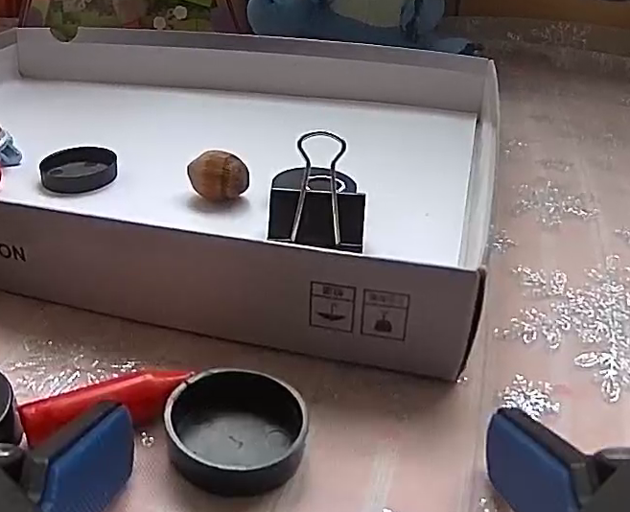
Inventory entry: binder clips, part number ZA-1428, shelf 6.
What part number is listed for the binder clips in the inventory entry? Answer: The part number listed is ZA-1428.
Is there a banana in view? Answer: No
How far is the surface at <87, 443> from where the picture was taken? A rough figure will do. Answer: 11 cm.
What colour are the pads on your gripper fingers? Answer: Blue
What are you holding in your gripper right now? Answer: Nothing
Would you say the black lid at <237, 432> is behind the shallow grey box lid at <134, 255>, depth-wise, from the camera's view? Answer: No.
